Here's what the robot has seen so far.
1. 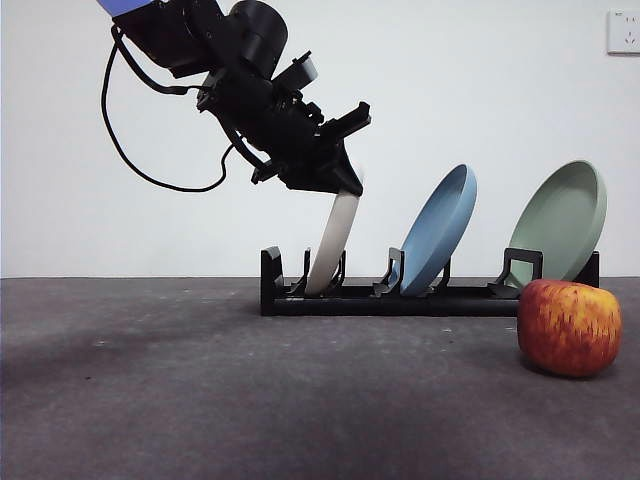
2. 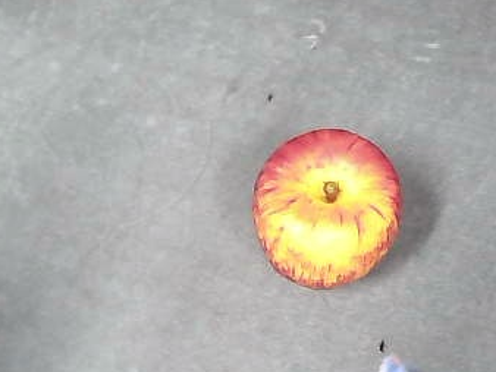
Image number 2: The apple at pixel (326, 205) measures 67 mm across.
